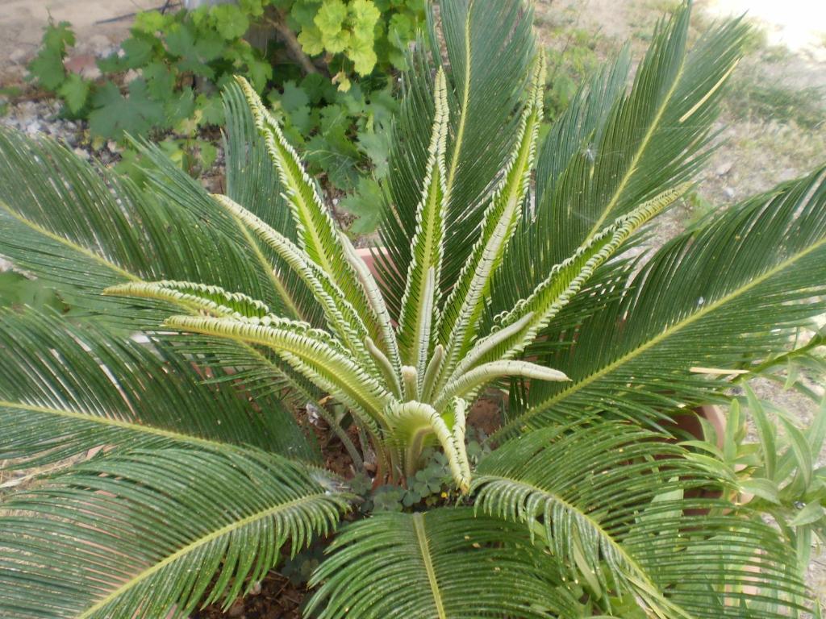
line length the crown of cycad at pixel (433, 310) to the pale green new frond at pixel (494, 232)	11.8 cm
distance from camera to point (689, 289)	93.0 cm
measured distance point (659, 151) to point (689, 289)	15.0 cm
depth reading for the crown of cycad at pixel (433, 310)	98.1 cm
depth of the pale green new frond at pixel (494, 232)	90.5 cm
point (659, 151) distance to camera	98.6 cm
